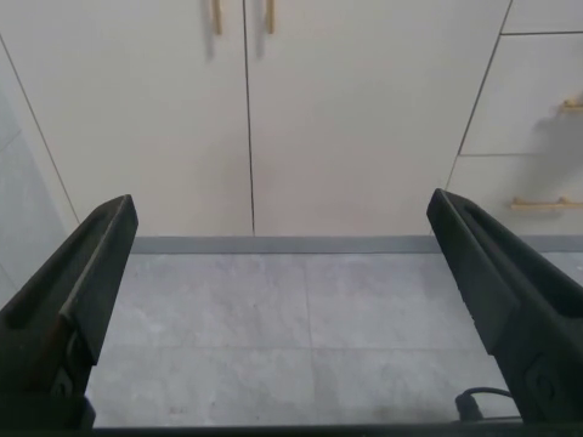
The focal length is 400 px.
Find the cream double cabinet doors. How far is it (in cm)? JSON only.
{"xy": [355, 109], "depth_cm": 74.3}
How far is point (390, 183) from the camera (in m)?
0.858
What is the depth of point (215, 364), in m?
0.828
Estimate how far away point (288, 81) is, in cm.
70.8
